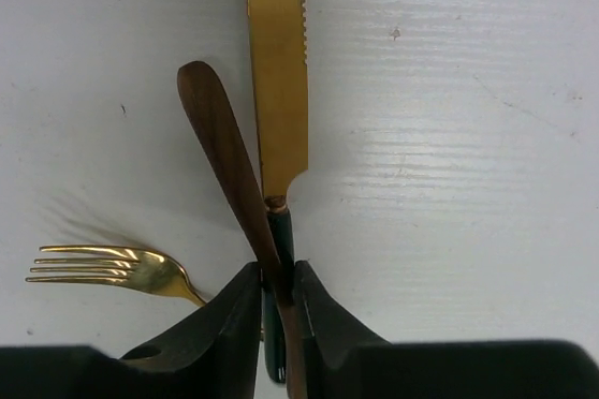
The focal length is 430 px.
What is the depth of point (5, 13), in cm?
11.9
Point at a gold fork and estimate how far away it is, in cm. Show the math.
Position in the image: (151, 271)
Opposite edges: (39, 258), (189, 280)
Apparent size = sqrt((189 - 39)^2 + (280 - 258)^2) = 152 px
Real size ≈ 6.2 cm
Depth = focal length * real size / apparent size = 430 * 6.2 / 152 = 17.5 cm
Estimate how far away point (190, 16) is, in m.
0.119
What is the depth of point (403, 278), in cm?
17.4
